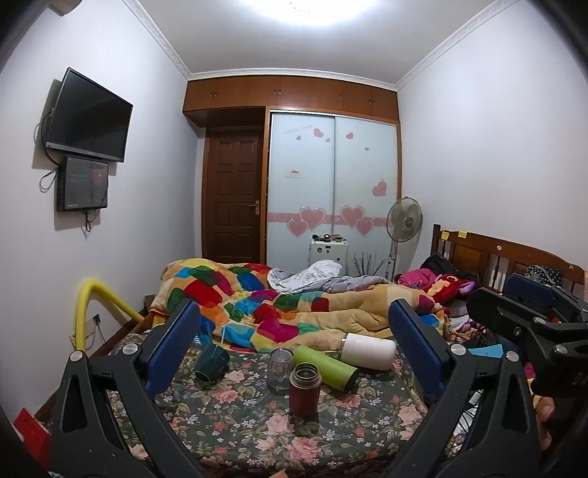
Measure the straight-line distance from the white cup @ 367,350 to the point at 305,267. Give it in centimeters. around 199.2 cm
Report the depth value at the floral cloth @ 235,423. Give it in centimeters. around 32.5 cm
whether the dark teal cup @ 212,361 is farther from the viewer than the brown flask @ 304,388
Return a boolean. true
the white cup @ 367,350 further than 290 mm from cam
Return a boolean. true
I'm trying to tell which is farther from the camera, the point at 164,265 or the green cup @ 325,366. the point at 164,265
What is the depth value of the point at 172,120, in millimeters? around 1926 mm
